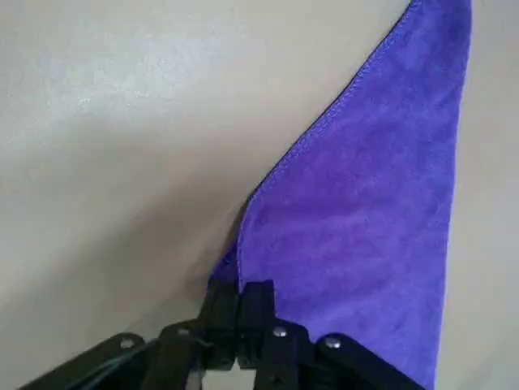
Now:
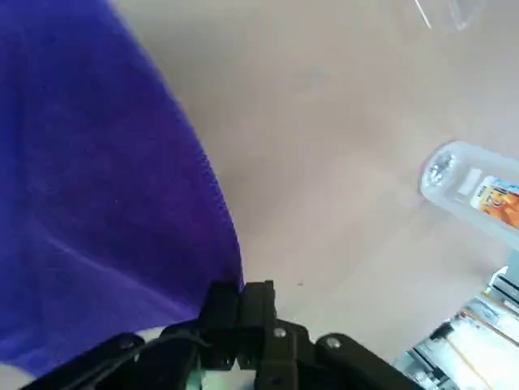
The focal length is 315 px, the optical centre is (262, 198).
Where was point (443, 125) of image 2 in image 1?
out of view
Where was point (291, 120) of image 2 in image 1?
out of view
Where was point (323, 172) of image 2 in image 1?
out of view
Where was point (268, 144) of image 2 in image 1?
out of view
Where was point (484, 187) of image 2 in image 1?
out of view
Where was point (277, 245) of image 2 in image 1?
out of view
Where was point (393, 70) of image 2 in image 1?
out of view
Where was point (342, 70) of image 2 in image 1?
out of view
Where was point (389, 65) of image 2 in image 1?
out of view
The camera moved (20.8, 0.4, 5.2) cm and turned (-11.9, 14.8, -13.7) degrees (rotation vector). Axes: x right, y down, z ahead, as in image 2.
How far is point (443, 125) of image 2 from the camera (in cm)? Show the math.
Match in image 1: out of view, so can't triangulate
Estimated depth ≈ 38.7 cm
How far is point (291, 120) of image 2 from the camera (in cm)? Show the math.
Match in image 1: out of view, so can't triangulate
Estimated depth ≈ 28.2 cm
